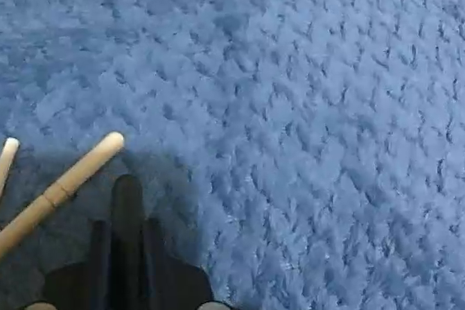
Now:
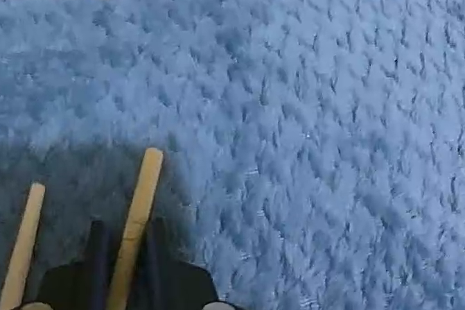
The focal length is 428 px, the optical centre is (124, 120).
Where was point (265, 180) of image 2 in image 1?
[254, 149]
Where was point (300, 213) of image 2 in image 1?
[286, 181]
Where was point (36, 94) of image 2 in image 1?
[45, 66]
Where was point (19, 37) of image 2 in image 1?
[32, 16]
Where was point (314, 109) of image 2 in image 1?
[304, 89]
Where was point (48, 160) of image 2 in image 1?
[51, 123]
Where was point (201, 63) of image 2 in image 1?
[199, 43]
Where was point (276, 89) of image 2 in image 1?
[268, 70]
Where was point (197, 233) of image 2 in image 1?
[190, 193]
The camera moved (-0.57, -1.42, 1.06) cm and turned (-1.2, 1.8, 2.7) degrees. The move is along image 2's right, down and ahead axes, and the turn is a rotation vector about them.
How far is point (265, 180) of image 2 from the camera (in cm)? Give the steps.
In image 1: (254, 149)
Lens distortion: too large to triangulate
Depth ~ 13.2 cm
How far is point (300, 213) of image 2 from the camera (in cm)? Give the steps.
In image 1: (286, 181)
Lens distortion: too large to triangulate
Depth ~ 12.6 cm
